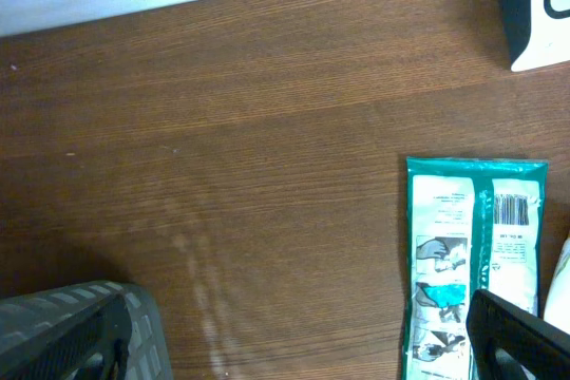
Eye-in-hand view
### If someone wants to set a spoon beside the barcode on the side opposite the gripper, which side, left or right, in the camera's view should they use?
(A) right (B) left
A

### To centre the barcode by trimming the frame, which side should I trim, left or right?
(A) left (B) right
A

